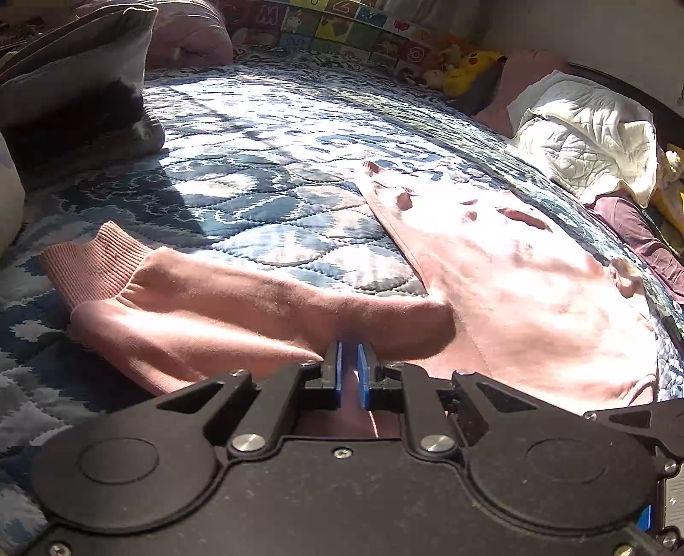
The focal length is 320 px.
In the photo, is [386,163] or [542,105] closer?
[386,163]

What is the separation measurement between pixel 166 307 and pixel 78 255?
0.200 ft

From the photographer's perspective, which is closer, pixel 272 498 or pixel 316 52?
pixel 272 498

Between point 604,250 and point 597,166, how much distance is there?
47.6cm

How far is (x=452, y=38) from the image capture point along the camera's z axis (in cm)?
142.7

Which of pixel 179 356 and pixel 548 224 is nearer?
pixel 179 356

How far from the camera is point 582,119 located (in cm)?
73.1

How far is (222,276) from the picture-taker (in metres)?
0.150

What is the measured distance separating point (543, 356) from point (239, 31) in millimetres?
1697

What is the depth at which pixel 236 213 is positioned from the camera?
223mm

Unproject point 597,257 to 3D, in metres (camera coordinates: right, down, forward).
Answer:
(0.434, -0.032, 0.417)

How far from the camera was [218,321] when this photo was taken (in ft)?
0.466

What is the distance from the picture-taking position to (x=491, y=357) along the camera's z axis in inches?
6.75

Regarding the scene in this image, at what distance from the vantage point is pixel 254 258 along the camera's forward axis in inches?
7.51

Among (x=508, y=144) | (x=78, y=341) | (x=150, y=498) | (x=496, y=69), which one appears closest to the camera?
(x=150, y=498)

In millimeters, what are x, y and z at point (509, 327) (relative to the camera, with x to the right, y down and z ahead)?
(117, 37, 202)

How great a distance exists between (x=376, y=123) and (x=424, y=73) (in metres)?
1.416

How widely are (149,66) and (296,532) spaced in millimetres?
1121

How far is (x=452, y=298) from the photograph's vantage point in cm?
20.0

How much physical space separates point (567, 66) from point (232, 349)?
164.2 cm

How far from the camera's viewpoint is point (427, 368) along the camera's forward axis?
0.151m

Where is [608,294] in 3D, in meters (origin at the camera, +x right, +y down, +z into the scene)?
(0.354, 0.025, 0.317)

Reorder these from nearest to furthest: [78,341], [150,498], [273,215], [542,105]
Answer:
[150,498]
[78,341]
[273,215]
[542,105]
